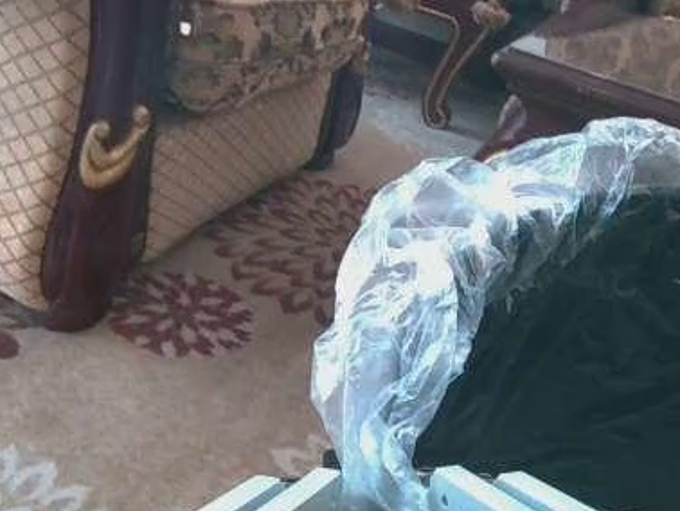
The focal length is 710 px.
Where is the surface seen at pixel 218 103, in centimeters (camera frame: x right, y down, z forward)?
(-16.8, -20.9, 99.4)

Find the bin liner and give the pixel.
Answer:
(477, 254)

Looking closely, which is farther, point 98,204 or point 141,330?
point 141,330

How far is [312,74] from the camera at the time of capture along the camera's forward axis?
1.236 m

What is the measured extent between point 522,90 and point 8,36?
1.811 ft

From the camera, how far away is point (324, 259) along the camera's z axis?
1295 mm

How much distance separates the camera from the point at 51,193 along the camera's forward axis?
82.9cm

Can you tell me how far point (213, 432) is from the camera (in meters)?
0.860

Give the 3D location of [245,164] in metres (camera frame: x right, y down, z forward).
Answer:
(-0.166, -0.157, 1.251)

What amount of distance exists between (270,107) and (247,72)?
0.248 meters

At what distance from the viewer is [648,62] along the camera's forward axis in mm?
841

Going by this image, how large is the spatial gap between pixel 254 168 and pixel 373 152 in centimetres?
60.1

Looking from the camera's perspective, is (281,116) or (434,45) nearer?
(281,116)

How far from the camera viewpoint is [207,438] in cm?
84.9

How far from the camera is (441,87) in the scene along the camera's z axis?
6.851 ft

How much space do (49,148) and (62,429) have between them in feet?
1.060

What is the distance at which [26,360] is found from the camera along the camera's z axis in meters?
0.887

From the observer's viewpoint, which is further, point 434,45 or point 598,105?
point 434,45
